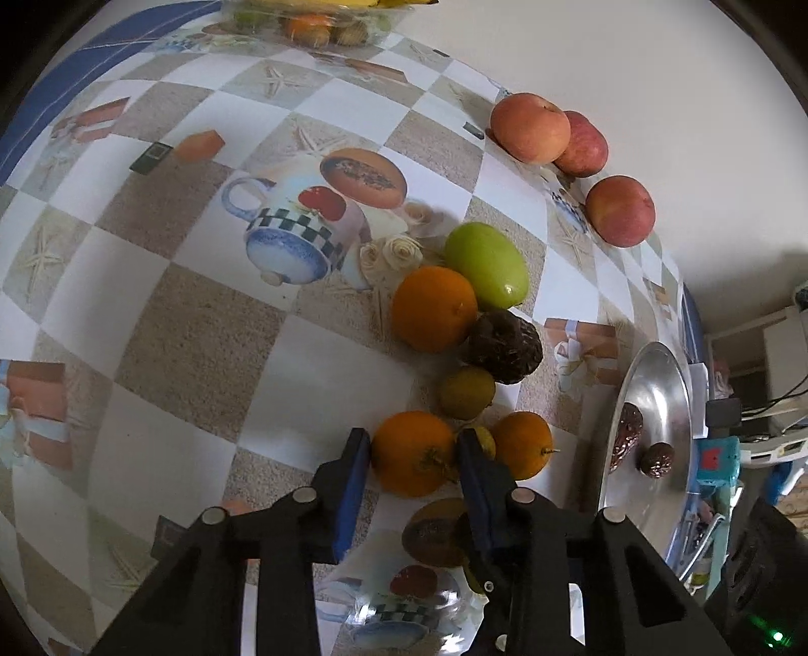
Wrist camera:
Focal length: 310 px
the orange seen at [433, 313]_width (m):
0.035
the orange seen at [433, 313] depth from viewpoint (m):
0.125
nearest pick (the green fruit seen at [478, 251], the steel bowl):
green fruit
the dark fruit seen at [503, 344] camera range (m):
0.121
